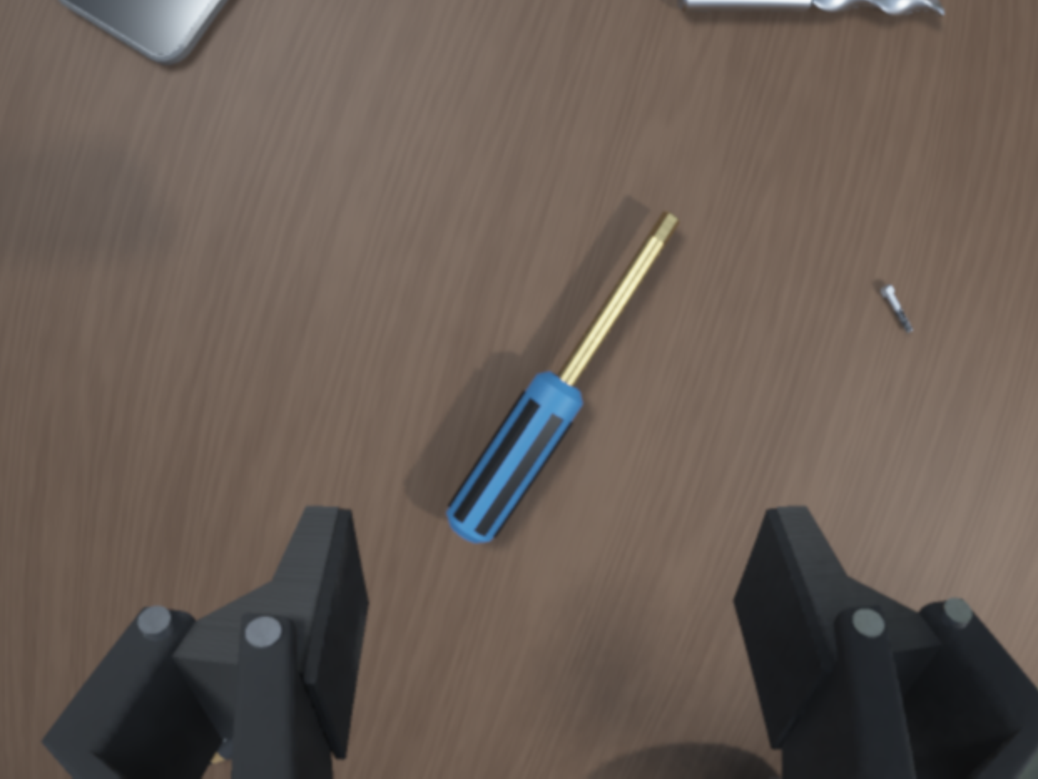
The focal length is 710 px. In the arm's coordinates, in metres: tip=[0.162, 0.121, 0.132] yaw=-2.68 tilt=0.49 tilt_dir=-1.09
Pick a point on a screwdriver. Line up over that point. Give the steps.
Screwdriver: at (542, 413)
Going straight down, the gripper lands at: (530, 426)
Error right in the image ≈ 0.003 m
Error up in the image ≈ 0.004 m
Image right, in the arm's axes = (cos(yaw), sin(yaw)) = (cos(-2.68), sin(-2.68)) = (-0.895, -0.445)
Image up, in the arm's axes = (-sin(yaw), cos(yaw)) = (0.445, -0.895)
Move = error right * image right + error up * image up = 0.003 * (-0.895, -0.445) + 0.004 * (0.445, -0.895) = (-0.001, -0.005) m
Goal = tip + move = (0.162, 0.121) + (-0.001, -0.005) = (0.161, 0.116) m
Length of the move = sqrt((-0.001)^2 + (-0.005)^2) = 0.005 m
Lined up to begin with (within 0.02 m)? 0.005 < 0.02, so yes
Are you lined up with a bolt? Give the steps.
Bolt: at (896, 306)
Going straight down, the gripper lands at: (530, 426)
Error right in the image ≈ 0.135 m
Error up in the image ≈ 0.042 m
Image right, in the arm's axes = (cos(yaw), sin(yaw)) = (cos(-2.68), sin(-2.68)) = (-0.895, -0.445)
Image up, in the arm's axes = (-sin(yaw), cos(yaw)) = (0.445, -0.895)
Move = error right * image right + error up * image up = 0.135 * (-0.895, -0.445) + 0.042 * (0.445, -0.895) = (-0.102, -0.098) m
Goal = tip + move = (0.162, 0.121) + (-0.102, -0.098) = (0.060, 0.023) m
Length of the move = sqrt((-0.102)^2 + (-0.098)^2) = 0.141 m
Lined up (within 0.02 m)? 0.141 >= 0.02, so no
